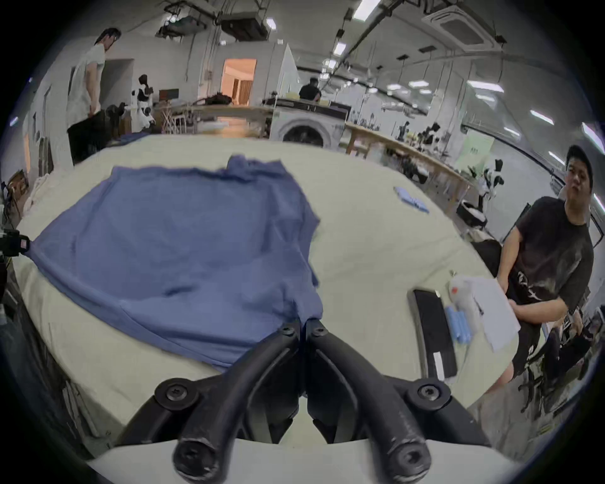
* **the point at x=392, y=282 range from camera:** 271 millimetres
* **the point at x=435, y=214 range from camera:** 599 millimetres
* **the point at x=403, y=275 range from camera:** 288 millimetres
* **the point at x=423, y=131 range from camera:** 3142 millimetres
